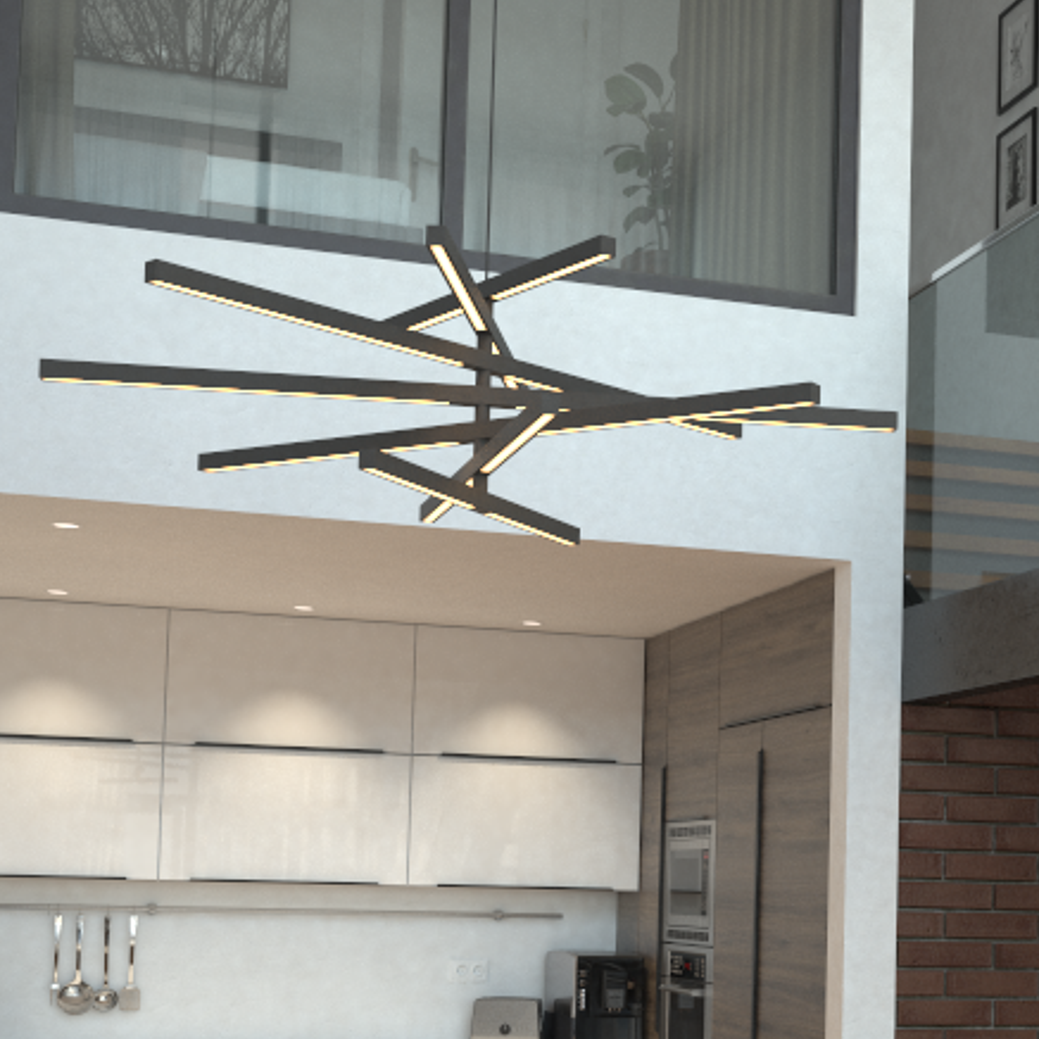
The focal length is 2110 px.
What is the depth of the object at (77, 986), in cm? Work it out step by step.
Endpoints: (82, 915), (82, 1013)
Real size ≈ 34.6 cm
Apparent size = 1013 − 915 = 98 px
Depth = focal length × real size / apparent size = 2110 × 34.6 / 98 = 745.0 cm
